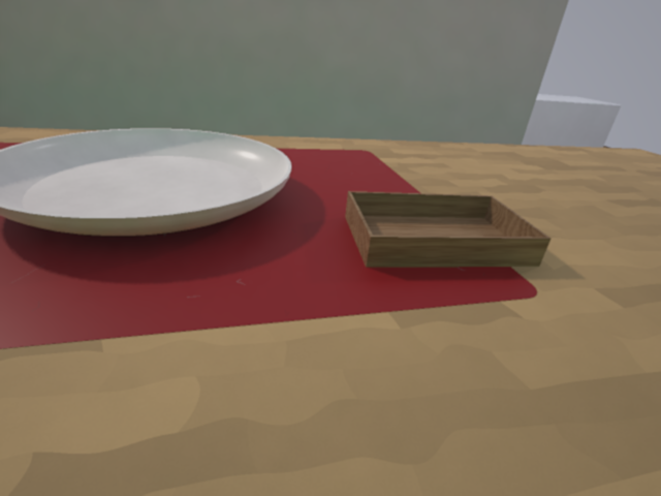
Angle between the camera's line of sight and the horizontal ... 29 degrees
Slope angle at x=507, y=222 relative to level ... 90 degrees
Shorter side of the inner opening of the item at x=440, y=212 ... 0.07 m
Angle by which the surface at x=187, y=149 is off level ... 33 degrees
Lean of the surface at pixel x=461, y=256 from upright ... 0 degrees
